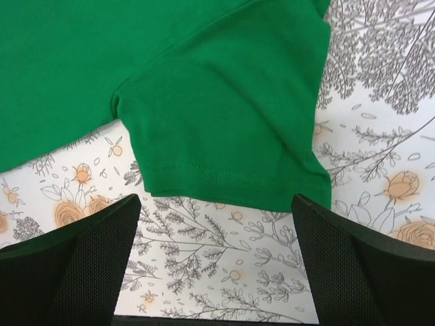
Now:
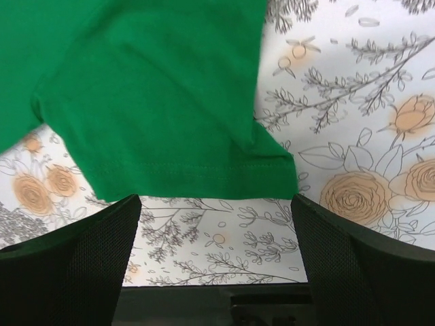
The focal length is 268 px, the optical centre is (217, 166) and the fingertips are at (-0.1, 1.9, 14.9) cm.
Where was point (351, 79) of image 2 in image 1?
[355, 154]
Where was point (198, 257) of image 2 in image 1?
[214, 291]
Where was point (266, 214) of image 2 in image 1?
[279, 256]
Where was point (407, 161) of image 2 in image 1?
[398, 221]
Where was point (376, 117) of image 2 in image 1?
[373, 184]
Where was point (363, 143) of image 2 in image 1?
[363, 204]
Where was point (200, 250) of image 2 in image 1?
[217, 285]
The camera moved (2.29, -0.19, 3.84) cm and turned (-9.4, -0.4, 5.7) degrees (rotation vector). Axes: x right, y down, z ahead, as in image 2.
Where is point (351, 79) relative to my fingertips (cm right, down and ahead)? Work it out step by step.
Match in image 1: (355, 154)
Lens distortion: small
With the camera's turn undone = (355, 154) rotated by (9.4, 0.4, -5.7) degrees = (357, 95)
Disparity in y = 95 − 79 = 16 px
Pixels from centre = 95 − 166 = -71 px
Depth = (focal length × move down − pixels from centre × move ahead) / disparity = (268 × (-0.19) − (-71) × 3.84) / 16 = (-50.92 − (-272.64)) / 16 = 221.72 / 16 = 13.9 cm
Right of the camera = (x − centre x) × depth / focal length = (351 − 217) × 13.9 / 268 = 7.0 cm
Down from the camera = (y − centre y) × depth / focal length = (79 − 166) × 13.9 / 268 = -4.5 cm
Offset = (right, down, depth) − fingertips = (7.0, -4.5, 13.9) − (-0.1, 1.9, 14.9) = (7.1, -6.4, -1.0) cm
Between the fingers? no
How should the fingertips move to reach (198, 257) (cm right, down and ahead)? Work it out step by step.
Match in image 1: (214, 291)
Lens distortion: small
With the camera's turn undone = (214, 291) rotated by (9.4, 0.4, -5.7) degrees = (226, 241)
Disparity in x = 226 − 198 = 28 px
Pixels from centre = 226 − 217 = 9 px
Depth = (focal length × move right − pixels from centre × move ahead) / disparity = (268 × 2.29 − 9 × 3.84) / 28 = (613.72 − 34.56) / 28 = 579.16 / 28 = 20.7 cm
Right of the camera = (x − centre x) × depth / focal length = (198 − 217) × 20.7 / 268 = -1.5 cm
Down from the camera = (y − centre y) × depth / focal length = (257 − 166) × 20.7 / 268 = 7.0 cm
Offset = (right, down, depth) − fingertips = (-1.5, 7.0, 20.7) − (-0.1, 1.9, 14.9) = (-1.4, 5.1, 5.8) cm
Between the fingers? no
